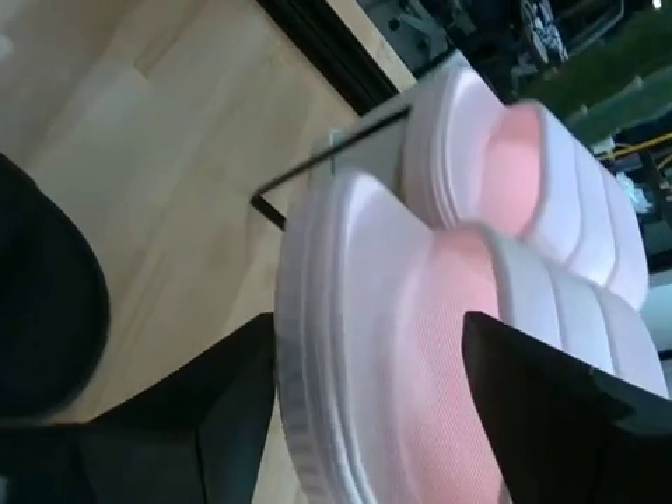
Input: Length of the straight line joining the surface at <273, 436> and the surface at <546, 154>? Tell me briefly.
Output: It's about 22.6 cm.
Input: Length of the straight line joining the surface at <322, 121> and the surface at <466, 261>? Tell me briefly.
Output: It's about 33.7 cm.
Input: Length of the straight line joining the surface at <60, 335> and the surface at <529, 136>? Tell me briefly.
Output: It's about 21.2 cm.
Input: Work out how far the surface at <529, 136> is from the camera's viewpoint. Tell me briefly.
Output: I'd estimate 19.3 cm.
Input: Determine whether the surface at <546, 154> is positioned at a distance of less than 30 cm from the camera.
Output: yes
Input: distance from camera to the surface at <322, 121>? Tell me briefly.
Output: 44.1 cm or so.
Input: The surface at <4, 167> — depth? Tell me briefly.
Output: The camera is 17.9 cm from the surface at <4, 167>.
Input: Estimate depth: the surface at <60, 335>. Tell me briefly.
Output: 18.4 cm from the camera.
